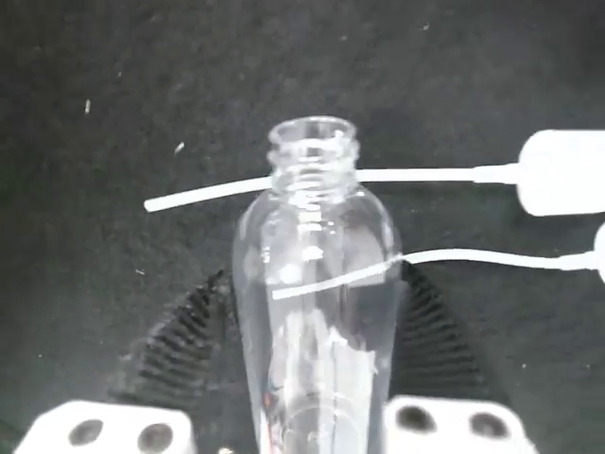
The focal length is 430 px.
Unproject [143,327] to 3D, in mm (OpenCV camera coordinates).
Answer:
(-55, 37, 154)

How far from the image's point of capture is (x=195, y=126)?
0.128 meters

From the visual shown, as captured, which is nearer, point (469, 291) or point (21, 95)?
point (21, 95)

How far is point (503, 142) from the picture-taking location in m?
0.128

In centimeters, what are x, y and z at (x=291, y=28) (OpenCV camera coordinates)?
(-0.2, -5.3, 11.7)

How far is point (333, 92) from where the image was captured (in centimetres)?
12.3

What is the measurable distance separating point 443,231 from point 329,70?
0.062 meters

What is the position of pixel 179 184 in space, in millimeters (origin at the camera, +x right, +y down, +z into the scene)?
(-37, -12, 134)

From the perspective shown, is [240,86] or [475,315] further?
[475,315]

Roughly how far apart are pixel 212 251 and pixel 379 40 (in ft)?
0.269

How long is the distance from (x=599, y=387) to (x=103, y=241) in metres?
0.187

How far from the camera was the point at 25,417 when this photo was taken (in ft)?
0.561

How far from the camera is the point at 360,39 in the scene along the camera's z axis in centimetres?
11.8

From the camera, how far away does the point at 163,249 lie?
5.61 inches

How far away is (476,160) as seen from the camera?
0.130 meters

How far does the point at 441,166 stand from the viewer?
5.15 inches

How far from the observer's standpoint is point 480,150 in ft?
0.422

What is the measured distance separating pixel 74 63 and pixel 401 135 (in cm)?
9.6

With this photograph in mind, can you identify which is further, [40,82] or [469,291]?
[469,291]

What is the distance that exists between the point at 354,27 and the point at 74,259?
0.115 meters
